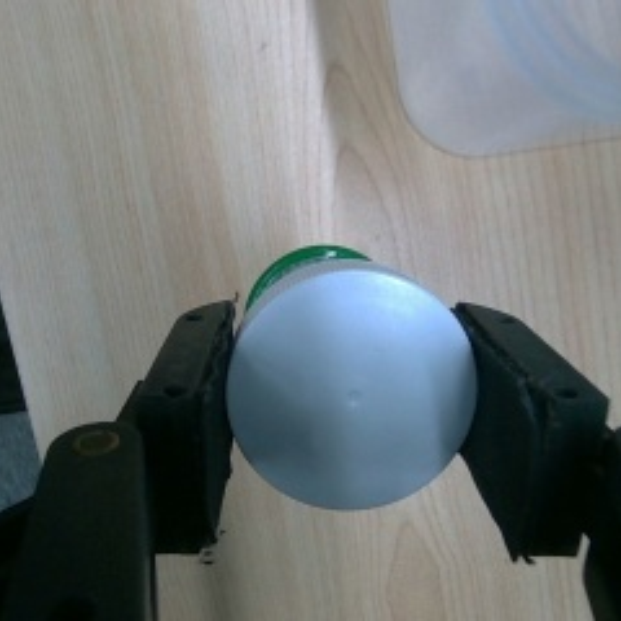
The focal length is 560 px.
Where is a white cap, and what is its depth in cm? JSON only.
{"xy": [353, 373], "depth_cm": 8.3}
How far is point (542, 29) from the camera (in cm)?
20.1
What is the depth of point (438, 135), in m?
0.204
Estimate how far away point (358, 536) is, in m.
0.221
